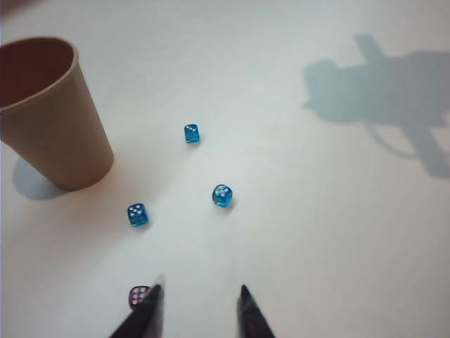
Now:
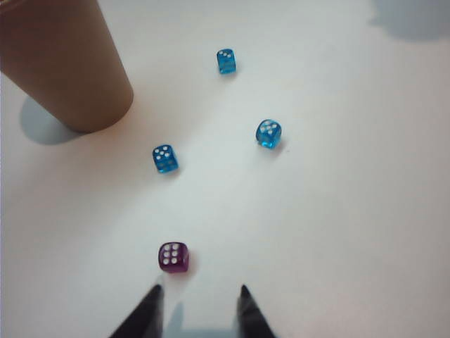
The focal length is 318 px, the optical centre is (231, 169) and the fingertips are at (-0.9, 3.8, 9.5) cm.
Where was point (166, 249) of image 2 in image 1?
[135, 292]
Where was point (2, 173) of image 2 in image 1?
[2, 224]
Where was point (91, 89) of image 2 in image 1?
[79, 157]
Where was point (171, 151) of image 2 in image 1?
[142, 209]
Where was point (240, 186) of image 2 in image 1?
[198, 238]
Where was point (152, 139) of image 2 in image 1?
[127, 197]
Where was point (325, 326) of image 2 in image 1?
out of view
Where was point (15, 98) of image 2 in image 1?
[11, 159]
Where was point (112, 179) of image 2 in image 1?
[93, 231]
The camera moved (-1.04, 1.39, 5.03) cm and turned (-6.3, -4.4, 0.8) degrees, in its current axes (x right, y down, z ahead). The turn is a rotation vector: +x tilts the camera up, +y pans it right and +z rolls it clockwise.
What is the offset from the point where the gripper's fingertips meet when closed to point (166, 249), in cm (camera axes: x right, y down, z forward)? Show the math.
Match in image 1: (135, 292)
Lens distortion: small
With the camera's turn undone = (135, 292) rotated by (6.3, 4.4, -0.8) degrees = (165, 252)
Shift in y = 252 - 249 = 3 px, too small to triangulate
Estimated depth ≈ 15.1 cm
Right of the camera = (x - centre x) * depth / focal length = (166 - 231) * 15.1 / 318 = -3.1 cm
Down from the camera = (y - centre y) * depth / focal length = (249 - 169) * 15.1 / 318 = 3.8 cm
From the fingertips = (right, down, depth) - fingertips = (-3.1, 3.8, 15.1) - (-0.9, 3.8, 9.5) = (-2.2, 0.0, 5.6) cm
Between the fingers? no
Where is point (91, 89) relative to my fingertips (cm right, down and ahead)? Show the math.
Match in image 1: (79, 157)
Lens distortion: small
With the camera's turn undone = (79, 157) rotated by (6.3, 4.4, -0.8) degrees = (106, 125)
Shift in y = 125 - 89 = 36 px
Pixels from centre = 125 - 169 = -44 px
Depth = (focal length * move down - pixels from centre * move ahead) / shift = (318 * 1.39 - (-44) * 5.03) / 36 = (442.02 - (-221.32)) / 36 = 663.34 / 36 = 18.4 cm
Right of the camera = (x - centre x) * depth / focal length = (91 - 231) * 18.4 / 318 = -8.1 cm
Down from the camera = (y - centre y) * depth / focal length = (89 - 169) * 18.4 / 318 = -4.6 cm
From the fingertips = (right, down, depth) - fingertips = (-8.1, -4.6, 18.4) - (-0.9, 3.8, 9.5) = (-7.2, -8.4, 8.9) cm
Between the fingers? no
